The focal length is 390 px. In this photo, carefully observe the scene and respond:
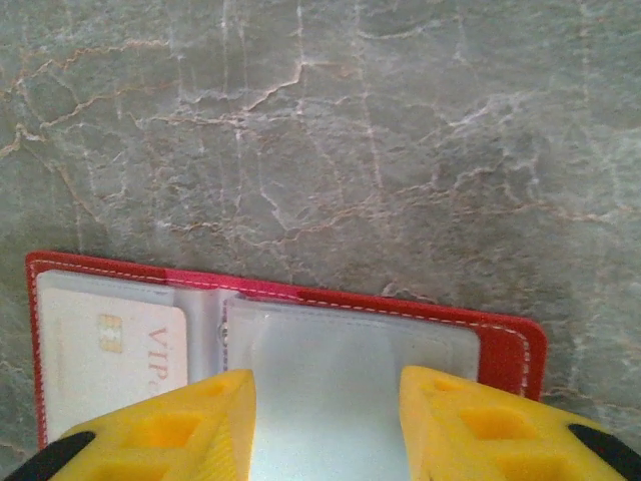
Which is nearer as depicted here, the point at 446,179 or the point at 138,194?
the point at 446,179

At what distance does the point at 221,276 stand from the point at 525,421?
0.264 ft

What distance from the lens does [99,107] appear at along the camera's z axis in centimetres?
12.1

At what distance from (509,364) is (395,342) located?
0.026m

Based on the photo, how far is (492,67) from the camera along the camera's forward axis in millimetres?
83

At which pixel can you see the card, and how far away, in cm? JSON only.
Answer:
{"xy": [110, 352], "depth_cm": 12.1}

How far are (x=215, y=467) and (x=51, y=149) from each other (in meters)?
0.119

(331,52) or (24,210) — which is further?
(24,210)

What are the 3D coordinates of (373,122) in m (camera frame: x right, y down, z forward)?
(0.012, -0.027, 0.093)

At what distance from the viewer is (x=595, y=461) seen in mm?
55

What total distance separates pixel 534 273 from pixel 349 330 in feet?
0.146

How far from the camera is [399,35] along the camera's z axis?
0.289 ft

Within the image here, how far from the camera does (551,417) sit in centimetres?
6.6

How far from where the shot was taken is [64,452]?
5.9 cm

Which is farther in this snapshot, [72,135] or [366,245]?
[72,135]

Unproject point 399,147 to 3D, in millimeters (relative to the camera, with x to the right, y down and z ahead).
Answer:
(17, -21, 91)

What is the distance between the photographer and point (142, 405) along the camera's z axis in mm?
73

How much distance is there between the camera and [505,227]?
86 mm
